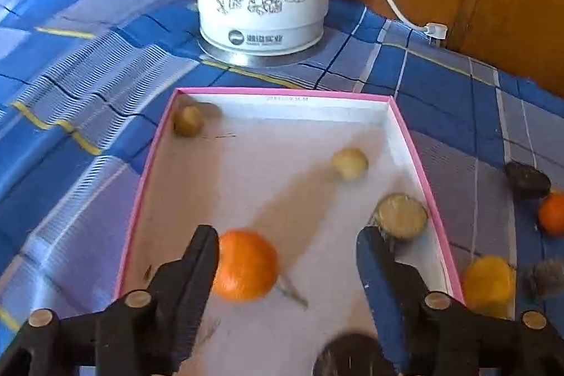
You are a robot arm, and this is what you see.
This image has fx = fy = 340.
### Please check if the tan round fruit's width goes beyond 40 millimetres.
No

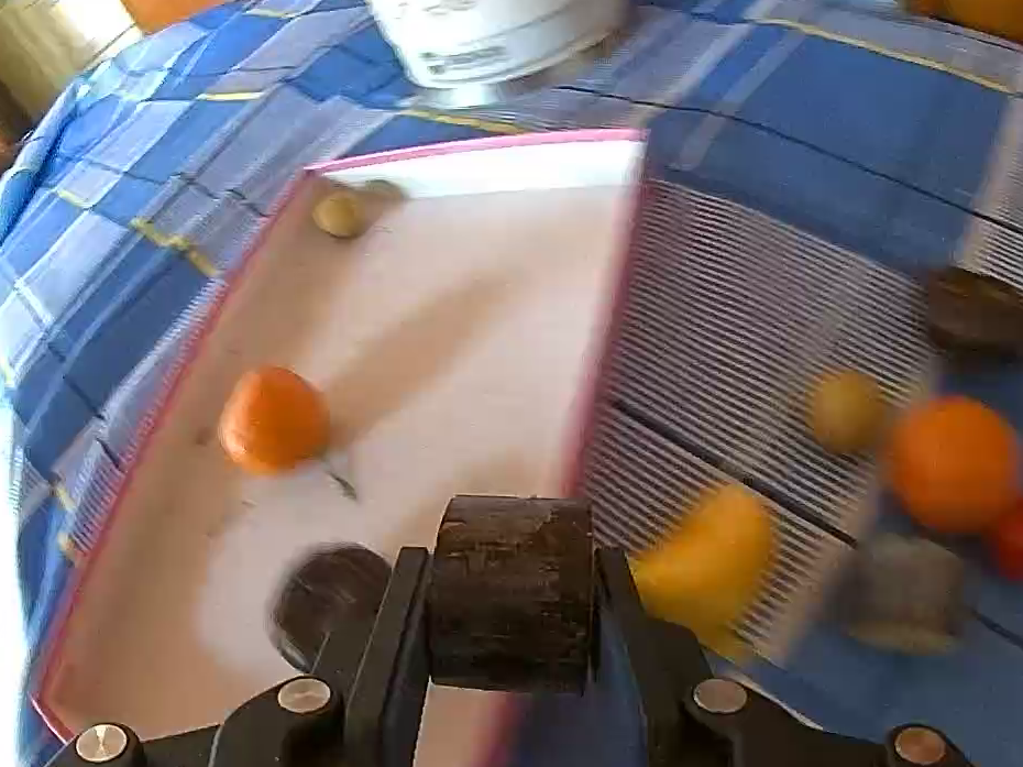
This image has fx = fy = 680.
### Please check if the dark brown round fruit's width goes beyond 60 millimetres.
No

